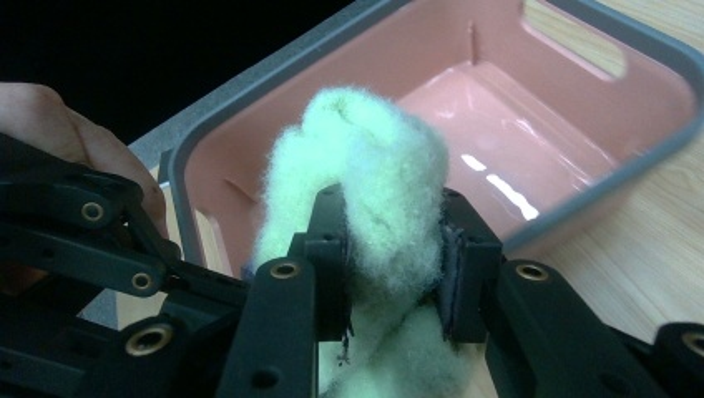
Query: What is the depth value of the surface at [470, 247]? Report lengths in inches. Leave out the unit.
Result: 2.8
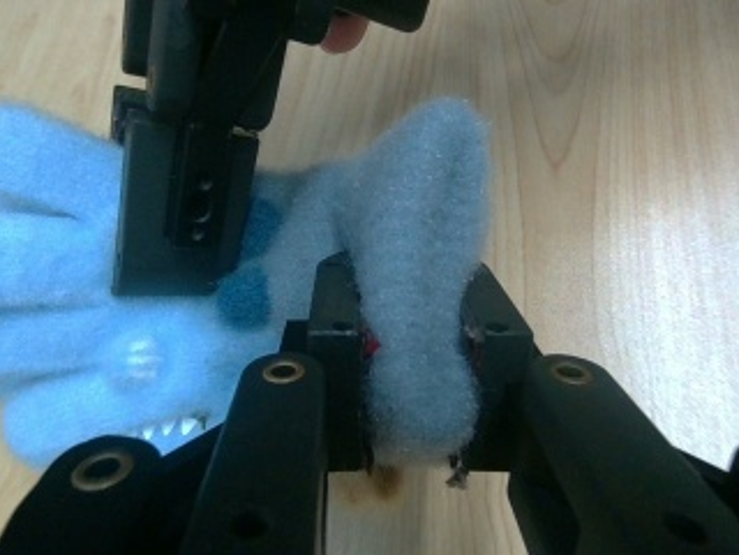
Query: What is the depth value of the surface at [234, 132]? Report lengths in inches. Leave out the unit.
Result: 3.6
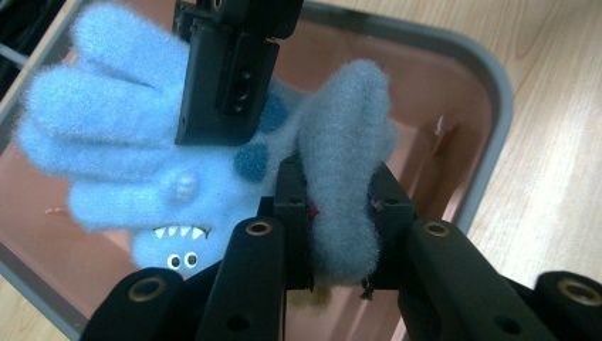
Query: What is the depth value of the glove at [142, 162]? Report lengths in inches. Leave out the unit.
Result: 4.1
